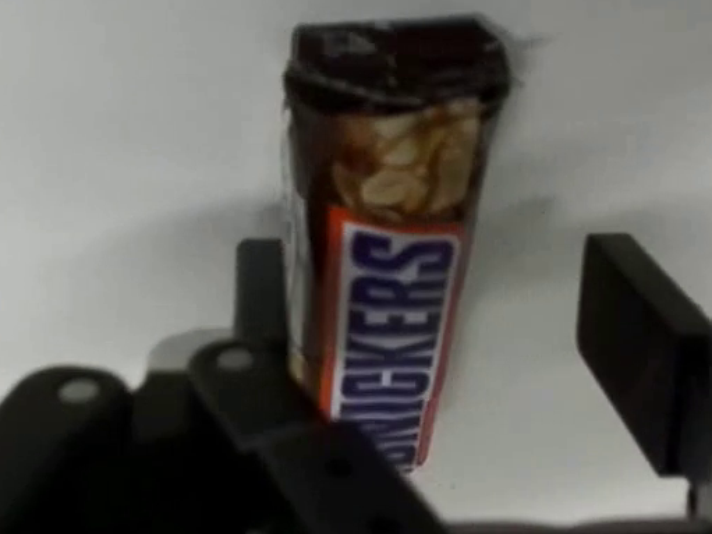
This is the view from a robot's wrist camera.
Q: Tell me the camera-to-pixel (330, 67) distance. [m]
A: roughly 0.147 metres
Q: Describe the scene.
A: A Snickers bar in a dark brown wrapper lies on a plain white surface, with its blue lettering running along its length. Black gripper parts reach in from the lower left and the right. The image is a little blurry, with soft shadows on the surface.
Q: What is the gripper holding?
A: It doesn't appear to be holding anything; its black jaws are open on either side of a Snickers bar.
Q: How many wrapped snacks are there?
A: Just one.
